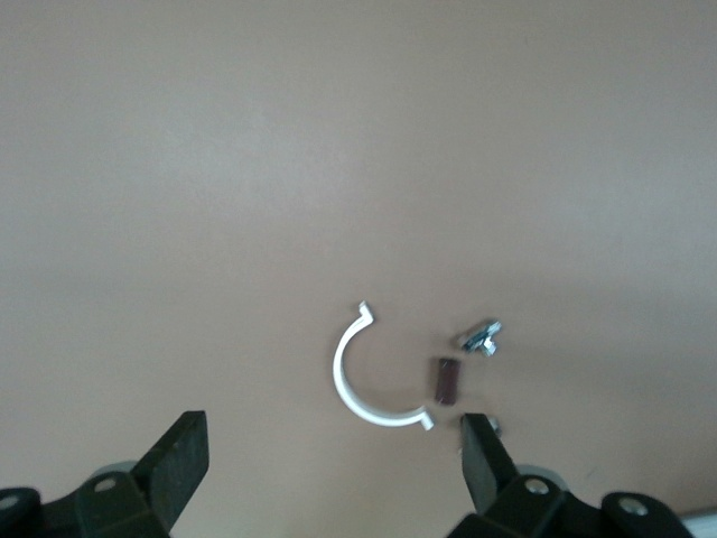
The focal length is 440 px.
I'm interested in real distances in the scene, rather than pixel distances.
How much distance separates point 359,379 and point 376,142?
1.090 feet

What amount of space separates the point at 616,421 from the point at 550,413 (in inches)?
3.65

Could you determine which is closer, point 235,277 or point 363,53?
point 363,53

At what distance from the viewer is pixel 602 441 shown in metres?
0.613

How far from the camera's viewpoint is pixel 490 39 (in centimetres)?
55.5

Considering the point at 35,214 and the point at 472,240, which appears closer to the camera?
the point at 472,240

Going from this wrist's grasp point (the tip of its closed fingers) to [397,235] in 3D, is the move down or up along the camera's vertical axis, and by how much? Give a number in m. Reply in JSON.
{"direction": "up", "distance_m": 0.114}

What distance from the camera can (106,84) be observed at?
0.598 m

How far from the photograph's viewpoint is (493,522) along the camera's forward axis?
90mm

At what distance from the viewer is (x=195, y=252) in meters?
0.621

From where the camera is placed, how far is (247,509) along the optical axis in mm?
669

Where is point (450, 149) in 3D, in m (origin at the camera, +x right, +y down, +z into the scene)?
(0.118, -0.165, 0.577)

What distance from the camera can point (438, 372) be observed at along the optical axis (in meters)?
0.617

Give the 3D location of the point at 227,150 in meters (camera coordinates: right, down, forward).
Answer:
(-0.185, -0.170, 0.599)

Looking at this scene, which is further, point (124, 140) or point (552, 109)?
point (124, 140)

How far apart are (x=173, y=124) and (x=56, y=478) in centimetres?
58.4

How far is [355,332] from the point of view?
0.601 meters

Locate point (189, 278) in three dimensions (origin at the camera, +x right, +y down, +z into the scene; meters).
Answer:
(-0.249, 0.007, 0.627)

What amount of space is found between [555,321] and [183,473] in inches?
22.20

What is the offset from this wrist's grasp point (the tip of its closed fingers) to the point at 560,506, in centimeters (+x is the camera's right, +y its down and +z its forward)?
(5.6, -0.8, -6.4)

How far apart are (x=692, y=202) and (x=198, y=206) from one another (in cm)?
66.5

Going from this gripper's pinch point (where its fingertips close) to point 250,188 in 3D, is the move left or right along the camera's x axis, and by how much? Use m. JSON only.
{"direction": "left", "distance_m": 0.145}

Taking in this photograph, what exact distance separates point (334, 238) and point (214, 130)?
0.222 metres

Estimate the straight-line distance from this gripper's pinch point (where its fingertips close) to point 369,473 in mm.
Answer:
537

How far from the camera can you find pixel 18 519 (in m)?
0.092
